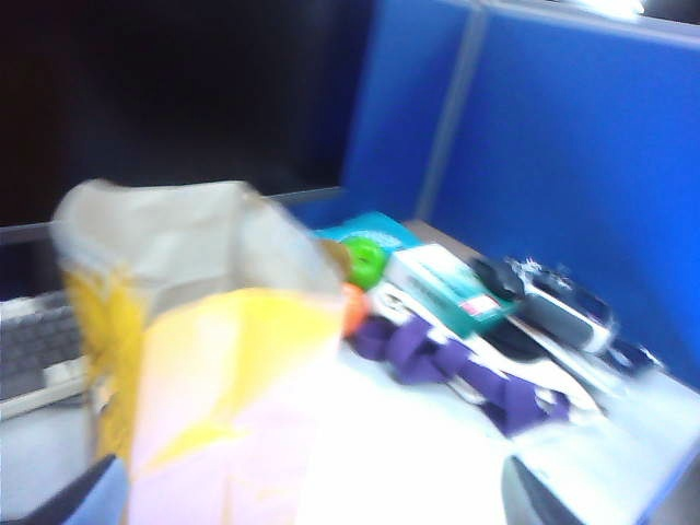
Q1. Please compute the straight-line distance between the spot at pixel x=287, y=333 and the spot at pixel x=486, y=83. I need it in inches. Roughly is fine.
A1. About 32 in.

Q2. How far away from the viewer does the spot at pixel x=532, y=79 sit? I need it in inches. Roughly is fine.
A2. About 33 in.

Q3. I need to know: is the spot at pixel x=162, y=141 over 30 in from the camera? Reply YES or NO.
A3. NO.

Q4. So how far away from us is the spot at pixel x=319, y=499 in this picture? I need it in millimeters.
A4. About 457 mm.

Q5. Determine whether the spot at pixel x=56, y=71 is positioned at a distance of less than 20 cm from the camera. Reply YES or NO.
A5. NO.

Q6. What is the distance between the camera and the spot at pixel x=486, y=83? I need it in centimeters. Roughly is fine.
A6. About 91 cm.

